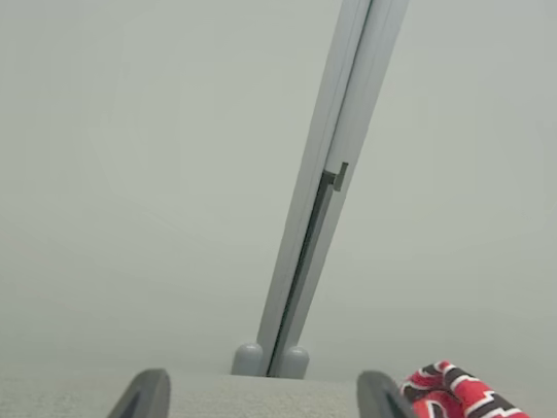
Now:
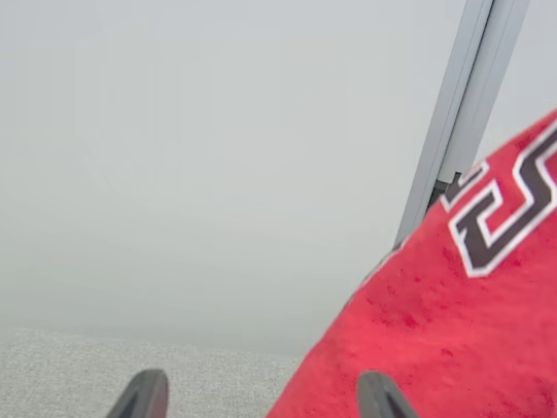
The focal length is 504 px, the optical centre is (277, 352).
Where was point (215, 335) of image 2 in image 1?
[89, 337]
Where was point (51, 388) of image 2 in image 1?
out of view
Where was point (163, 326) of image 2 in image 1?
[26, 329]
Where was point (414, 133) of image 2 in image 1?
[298, 118]
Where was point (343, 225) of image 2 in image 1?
[225, 217]
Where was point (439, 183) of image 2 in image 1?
[326, 174]
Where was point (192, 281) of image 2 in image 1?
[56, 278]
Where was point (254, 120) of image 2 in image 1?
[118, 97]
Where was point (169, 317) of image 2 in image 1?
[32, 319]
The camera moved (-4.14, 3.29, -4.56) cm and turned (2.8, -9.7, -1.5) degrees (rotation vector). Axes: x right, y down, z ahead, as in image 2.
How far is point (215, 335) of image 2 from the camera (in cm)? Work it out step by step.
Same point in image 1: (89, 337)
Lens distortion: small
Corrected for the turn = (89, 337) rotated by (-2.8, 9.7, 1.5) degrees = (181, 358)
Disparity in x = 181 − 215 = -34 px
Pixels from centre = 181 − 277 = -96 px
Depth = (focal length × move right − pixels from centre × move ahead) / disparity = (504 × (-4.14) − (-96) × (-4.56)) / (-34) = (-2086.56 − 437.76) / (-34) = -2524.32 / (-34) = 74.2 cm
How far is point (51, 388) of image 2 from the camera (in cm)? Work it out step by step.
Same point in image 1: out of view, so can't triangulate
Depth ≈ 33.6 cm
